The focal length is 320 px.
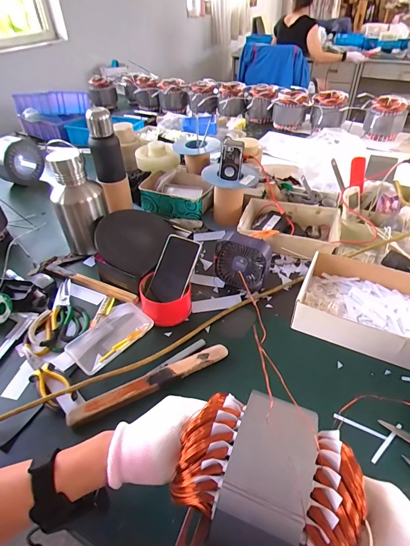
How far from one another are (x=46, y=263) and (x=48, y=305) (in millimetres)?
141

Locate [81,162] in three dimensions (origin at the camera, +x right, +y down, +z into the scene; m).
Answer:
(-0.285, -0.255, 0.741)

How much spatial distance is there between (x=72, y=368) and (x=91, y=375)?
46 mm

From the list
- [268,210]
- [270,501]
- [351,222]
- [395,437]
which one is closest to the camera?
[270,501]

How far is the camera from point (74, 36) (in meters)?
2.190

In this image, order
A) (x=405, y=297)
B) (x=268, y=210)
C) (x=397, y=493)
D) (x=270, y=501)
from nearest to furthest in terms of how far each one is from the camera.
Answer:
(x=270, y=501)
(x=397, y=493)
(x=405, y=297)
(x=268, y=210)

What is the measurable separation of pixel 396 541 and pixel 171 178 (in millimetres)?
976

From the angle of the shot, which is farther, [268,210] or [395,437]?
[268,210]

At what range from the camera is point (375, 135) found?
4.514 ft

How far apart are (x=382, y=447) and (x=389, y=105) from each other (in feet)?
4.553

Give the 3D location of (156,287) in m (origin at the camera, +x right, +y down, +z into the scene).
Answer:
(-0.101, 0.031, 0.673)

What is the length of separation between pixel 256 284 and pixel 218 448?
439mm

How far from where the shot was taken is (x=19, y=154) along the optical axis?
3.584ft

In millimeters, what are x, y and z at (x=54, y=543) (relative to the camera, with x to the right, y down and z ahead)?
(-434, 779, 923)

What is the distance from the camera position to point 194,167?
3.453ft

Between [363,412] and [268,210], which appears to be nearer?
[363,412]

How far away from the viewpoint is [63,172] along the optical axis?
0.739 metres

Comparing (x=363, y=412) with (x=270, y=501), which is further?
(x=363, y=412)

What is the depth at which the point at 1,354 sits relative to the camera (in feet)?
2.016

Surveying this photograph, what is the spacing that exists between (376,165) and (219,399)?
86.4 cm

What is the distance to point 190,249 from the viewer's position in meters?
0.659

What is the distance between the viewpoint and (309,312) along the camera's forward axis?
601mm

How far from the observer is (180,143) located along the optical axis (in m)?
1.041
